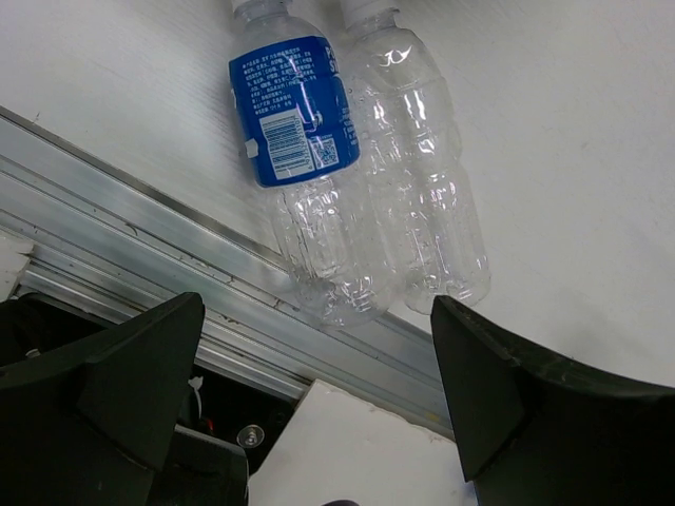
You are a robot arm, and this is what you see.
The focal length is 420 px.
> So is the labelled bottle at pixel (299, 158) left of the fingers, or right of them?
left
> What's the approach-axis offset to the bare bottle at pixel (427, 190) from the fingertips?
0.12 m
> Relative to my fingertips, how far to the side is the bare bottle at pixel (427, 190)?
right by 0.07 m
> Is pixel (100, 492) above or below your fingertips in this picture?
below
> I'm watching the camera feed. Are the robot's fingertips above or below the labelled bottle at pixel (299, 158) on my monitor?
below
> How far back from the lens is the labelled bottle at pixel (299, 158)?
0.22 m
